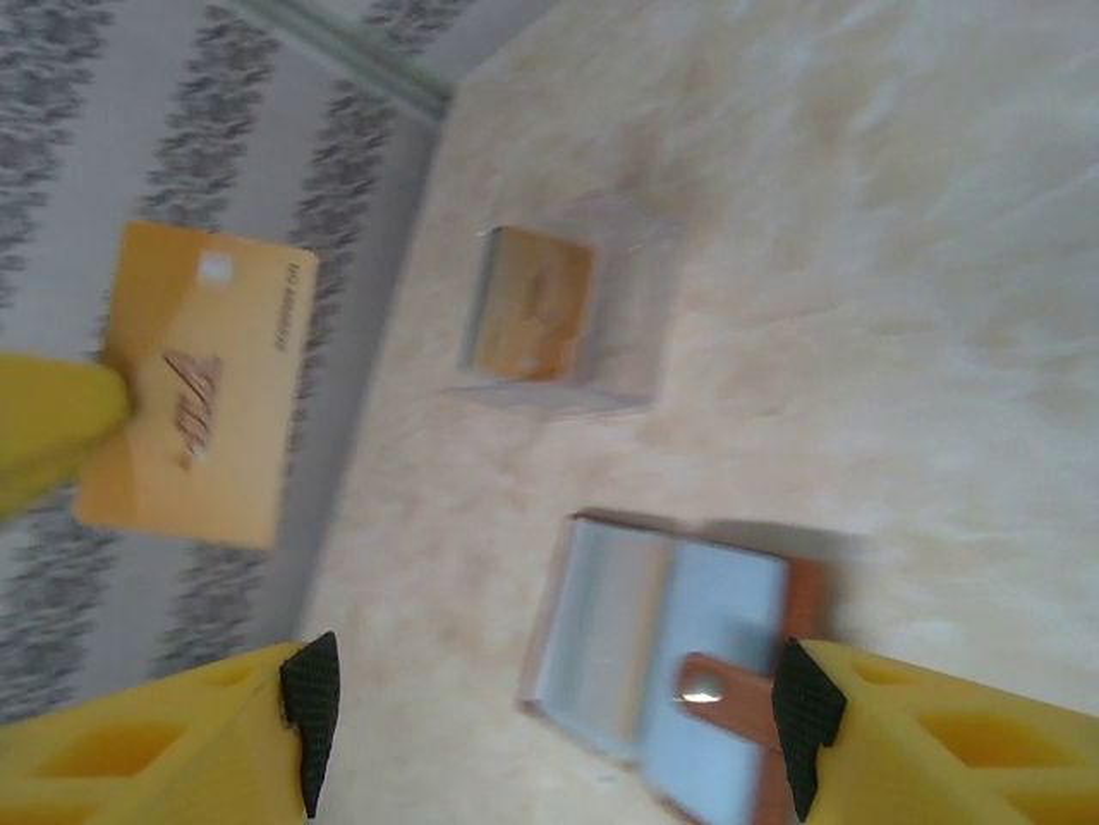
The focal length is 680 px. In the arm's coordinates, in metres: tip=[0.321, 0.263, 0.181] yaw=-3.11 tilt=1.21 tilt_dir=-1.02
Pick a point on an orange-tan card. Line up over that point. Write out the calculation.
Orange-tan card: at (208, 327)
Going straight down, the gripper lands at: (1045, 723)
Offset right in the picture ~ -0.103 m
Offset up in the picture ~ 0.100 m
Picture right, in the arm's axes = (cos(yaw), sin(yaw)) = (cos(-3.11), sin(-3.11)) = (-1.000, -0.032)
Picture up, in the arm's axes = (-sin(yaw), cos(yaw)) = (0.032, -1.000)
Move = offset right * picture right + offset up * picture up = -0.103 * (-1.000, -0.032) + 0.100 * (0.032, -1.000) = (0.106, -0.097) m
Target = tip + move = (0.321, 0.263) + (0.106, -0.097) = (0.427, 0.166) m
Length of the move = sqrt(0.106**2 + (-0.097)**2) = 0.144 m
Lined up before the move (within 0.02 m)? 0.144 >= 0.02, so no
